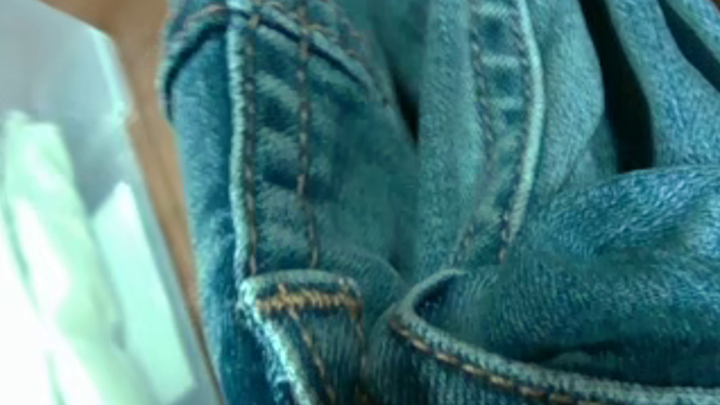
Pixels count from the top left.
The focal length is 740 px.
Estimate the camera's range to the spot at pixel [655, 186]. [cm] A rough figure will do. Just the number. 8
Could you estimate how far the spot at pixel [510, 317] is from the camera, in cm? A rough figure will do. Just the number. 7
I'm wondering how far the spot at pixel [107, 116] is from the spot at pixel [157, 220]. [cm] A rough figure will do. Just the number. 6
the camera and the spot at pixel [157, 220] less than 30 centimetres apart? no
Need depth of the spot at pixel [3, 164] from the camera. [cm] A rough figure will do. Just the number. 33
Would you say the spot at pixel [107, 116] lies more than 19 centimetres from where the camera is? yes
